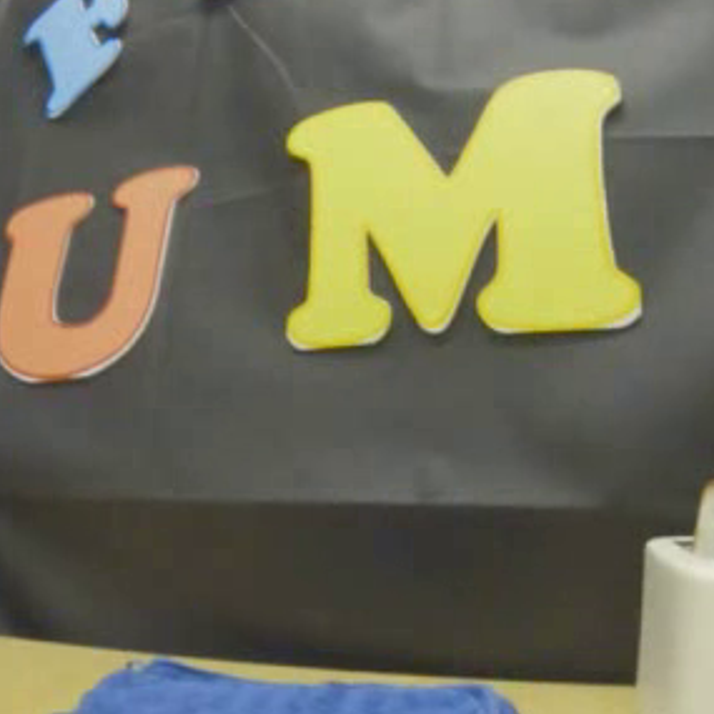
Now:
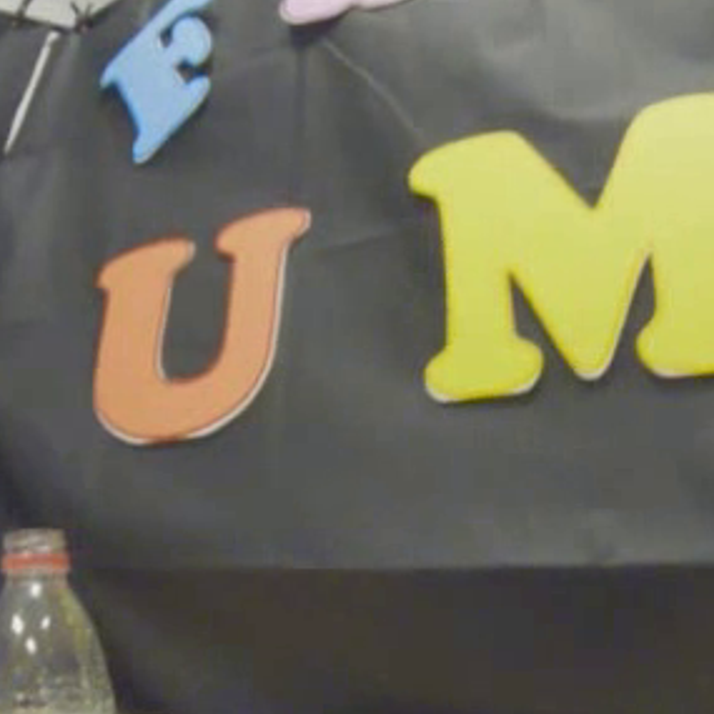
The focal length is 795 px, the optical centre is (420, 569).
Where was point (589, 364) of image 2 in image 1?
[433, 319]
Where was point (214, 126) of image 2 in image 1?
[121, 86]
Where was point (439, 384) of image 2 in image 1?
[298, 334]
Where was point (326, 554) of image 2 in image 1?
[190, 491]
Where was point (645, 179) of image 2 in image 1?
[499, 148]
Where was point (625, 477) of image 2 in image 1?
[459, 425]
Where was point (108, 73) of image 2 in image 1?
[32, 32]
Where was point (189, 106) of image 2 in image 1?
[101, 66]
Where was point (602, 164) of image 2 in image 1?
[461, 133]
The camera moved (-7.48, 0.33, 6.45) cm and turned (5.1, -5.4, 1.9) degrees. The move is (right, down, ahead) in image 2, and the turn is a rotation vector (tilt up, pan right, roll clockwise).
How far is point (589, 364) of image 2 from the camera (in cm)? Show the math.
In image 1: (433, 319)
Lens distortion: too large to triangulate
Depth ≈ 65.4 cm
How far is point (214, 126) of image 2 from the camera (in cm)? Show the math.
In image 1: (121, 86)
Lens distortion: too large to triangulate
Depth ≈ 87.2 cm
